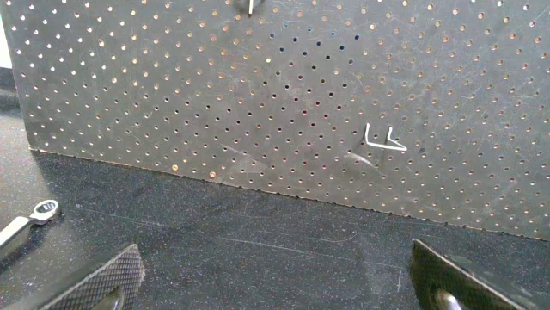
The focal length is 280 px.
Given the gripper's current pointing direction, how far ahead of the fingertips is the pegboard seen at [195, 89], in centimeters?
about 25.5 cm
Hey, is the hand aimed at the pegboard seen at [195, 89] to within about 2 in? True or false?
false
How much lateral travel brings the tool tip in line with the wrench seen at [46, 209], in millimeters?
248 mm to the left
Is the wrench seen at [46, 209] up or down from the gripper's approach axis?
down
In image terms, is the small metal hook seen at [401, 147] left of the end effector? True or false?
false
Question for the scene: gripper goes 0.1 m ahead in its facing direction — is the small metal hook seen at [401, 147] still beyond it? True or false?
true
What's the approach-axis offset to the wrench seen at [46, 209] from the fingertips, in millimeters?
about 151 mm
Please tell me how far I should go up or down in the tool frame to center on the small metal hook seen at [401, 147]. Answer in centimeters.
6.1 cm down
